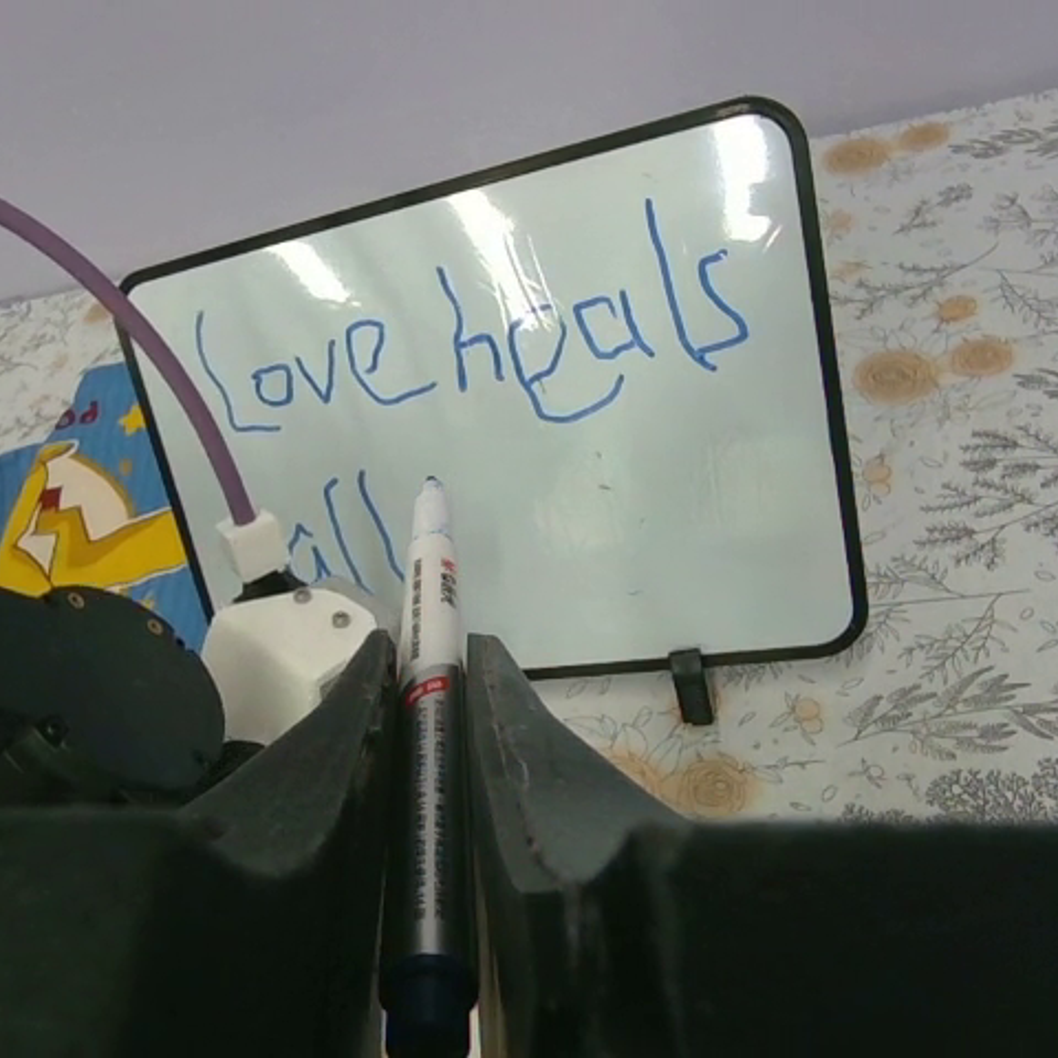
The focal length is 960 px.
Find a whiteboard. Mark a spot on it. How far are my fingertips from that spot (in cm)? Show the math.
Where the fingertips would meet: pixel (436, 658), depth ≈ 14.9 cm
Whiteboard: pixel (532, 331), depth ≈ 37.4 cm
Forward = object depth - fingertip depth = 37.4 - 14.9 = 22.5 cm
Right of the fingertips ≈ 3.6 cm
Down from the fingertips ≈ -10.0 cm
Straight-line distance = sqrt(forward^2 + right^2 + down^2) = sqrt(22.5^2 + 3.6^2 + (-10.0)^2) = 24.9 cm
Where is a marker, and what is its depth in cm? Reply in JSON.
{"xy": [428, 964], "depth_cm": 9.1}
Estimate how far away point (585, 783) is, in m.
0.088
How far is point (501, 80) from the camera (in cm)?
65.3
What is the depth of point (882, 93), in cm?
61.3
